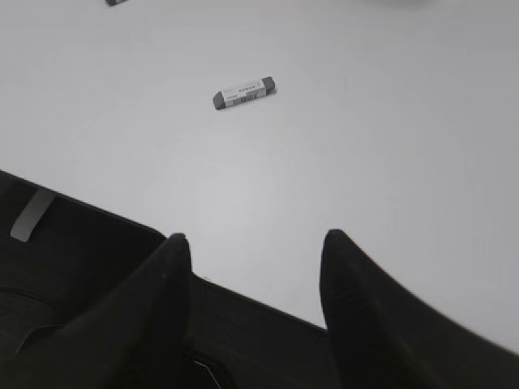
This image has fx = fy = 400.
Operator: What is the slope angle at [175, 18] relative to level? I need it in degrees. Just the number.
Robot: 0
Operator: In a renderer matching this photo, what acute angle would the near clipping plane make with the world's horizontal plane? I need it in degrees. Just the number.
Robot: 24
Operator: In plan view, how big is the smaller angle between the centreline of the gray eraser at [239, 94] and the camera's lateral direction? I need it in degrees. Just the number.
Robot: 20
